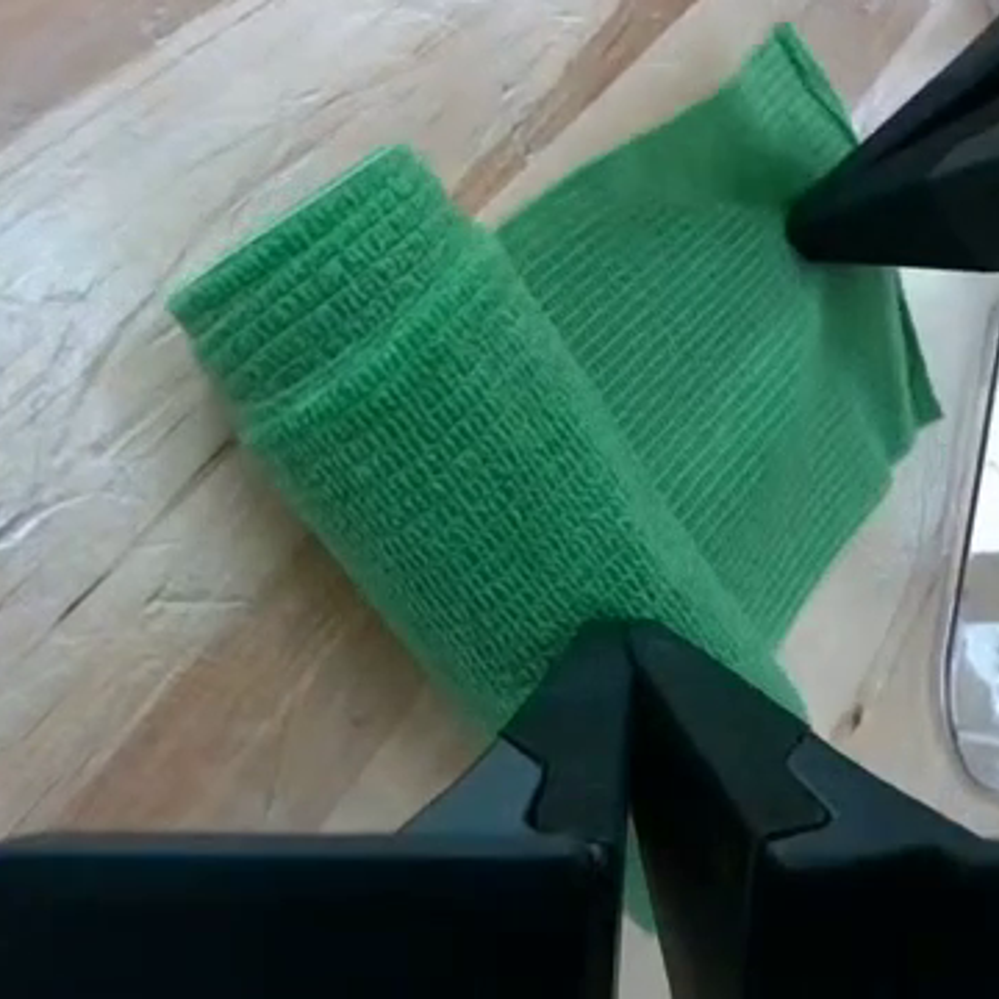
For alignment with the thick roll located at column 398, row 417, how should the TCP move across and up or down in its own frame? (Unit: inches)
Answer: 1.1 in to the left and 1.2 in up
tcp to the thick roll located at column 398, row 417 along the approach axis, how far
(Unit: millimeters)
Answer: 6 mm
